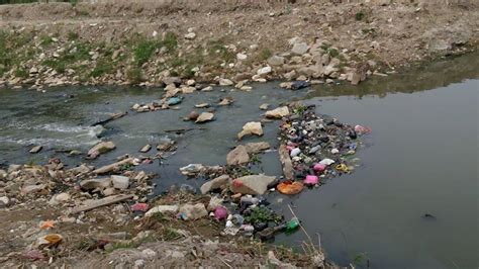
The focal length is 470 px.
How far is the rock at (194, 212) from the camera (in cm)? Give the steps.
Endpoints: (177, 213), (208, 212)
Physical size ≈ 34.3 cm
Size in the image = √((208 - 177)² + (213 - 212)²) = 31 px
Depth = focal length × physical size / size in the image = 470 × 34.3 / 31 = 520.0 cm
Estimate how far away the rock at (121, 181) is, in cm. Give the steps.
Endpoints: (111, 181), (129, 181)
Physical size ≈ 24.6 cm
Size in the image = 129 - 111 = 18 px
Depth = focal length × physical size / size in the image = 470 × 24.6 / 18 = 642.3 cm
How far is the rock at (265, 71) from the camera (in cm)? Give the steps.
Endpoints: (256, 73), (271, 68)
Physical size ≈ 36.6 cm
Size in the image = √((271 - 256)² + (73 - 68)²) = 16 px
Depth = focal length × physical size / size in the image = 470 × 36.6 / 16 = 1075.1 cm
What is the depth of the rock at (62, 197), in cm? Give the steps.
Endpoints: (54, 198), (70, 195)
Physical size ≈ 20.9 cm
Size in the image = √((70 - 54)² + (198 - 195)²) = 16 px
Depth = focal length × physical size / size in the image = 470 × 20.9 / 16 = 613.9 cm
